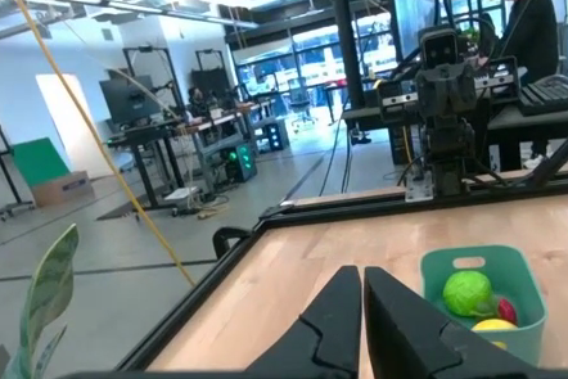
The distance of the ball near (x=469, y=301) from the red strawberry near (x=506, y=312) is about 35 millimetres.
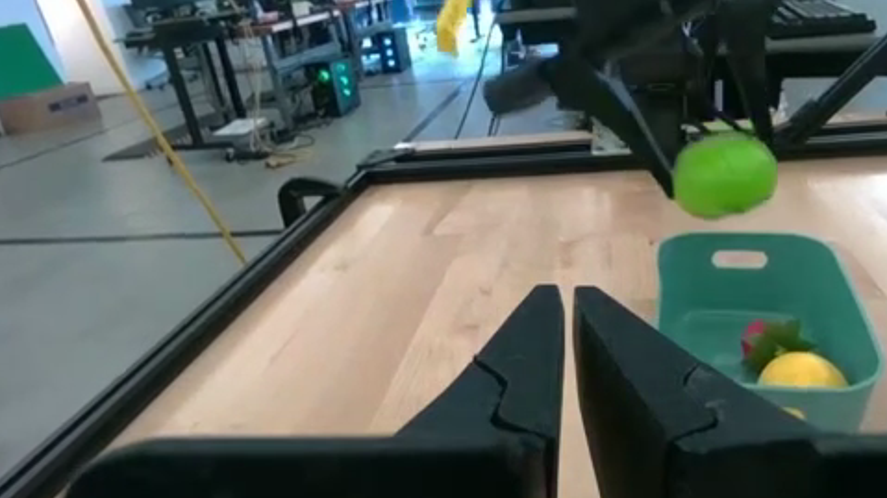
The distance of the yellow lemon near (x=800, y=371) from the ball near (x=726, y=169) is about 104 millimetres.
